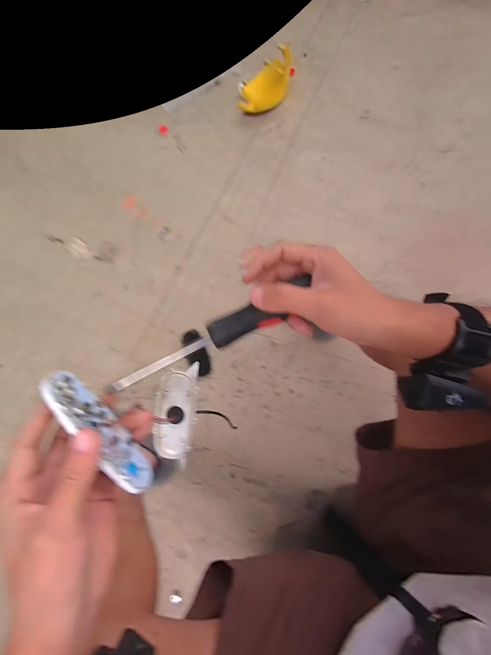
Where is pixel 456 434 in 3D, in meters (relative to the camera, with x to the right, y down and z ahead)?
(0.239, 0.121, 0.296)

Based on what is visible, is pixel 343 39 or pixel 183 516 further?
pixel 343 39

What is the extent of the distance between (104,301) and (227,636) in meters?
0.733

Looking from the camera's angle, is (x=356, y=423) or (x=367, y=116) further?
(x=367, y=116)

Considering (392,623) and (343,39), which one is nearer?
(392,623)

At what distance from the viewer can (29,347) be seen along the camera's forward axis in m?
0.730

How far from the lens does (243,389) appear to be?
0.655 metres

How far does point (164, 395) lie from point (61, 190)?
3.063ft

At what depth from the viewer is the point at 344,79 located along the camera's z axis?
102.7 cm

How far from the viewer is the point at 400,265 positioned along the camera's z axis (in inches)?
29.95

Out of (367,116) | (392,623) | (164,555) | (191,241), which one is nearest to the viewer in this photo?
(392,623)

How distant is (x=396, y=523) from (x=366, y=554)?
0.092 meters

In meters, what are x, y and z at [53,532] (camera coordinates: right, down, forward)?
(-0.117, 0.125, 0.160)

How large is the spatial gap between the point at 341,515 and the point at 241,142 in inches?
43.96

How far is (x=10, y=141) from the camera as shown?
987 mm

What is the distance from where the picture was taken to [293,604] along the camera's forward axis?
0.311 m

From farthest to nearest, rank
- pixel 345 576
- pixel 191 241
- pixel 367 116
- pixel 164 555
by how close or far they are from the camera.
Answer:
pixel 367 116, pixel 191 241, pixel 164 555, pixel 345 576

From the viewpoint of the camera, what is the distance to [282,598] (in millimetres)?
316

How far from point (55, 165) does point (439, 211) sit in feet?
4.295

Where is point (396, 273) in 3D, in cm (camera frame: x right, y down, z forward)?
(43.8, -15.8, 76.0)

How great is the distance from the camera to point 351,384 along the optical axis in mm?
655

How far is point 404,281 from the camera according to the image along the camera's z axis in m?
0.762

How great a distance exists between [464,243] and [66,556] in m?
1.082
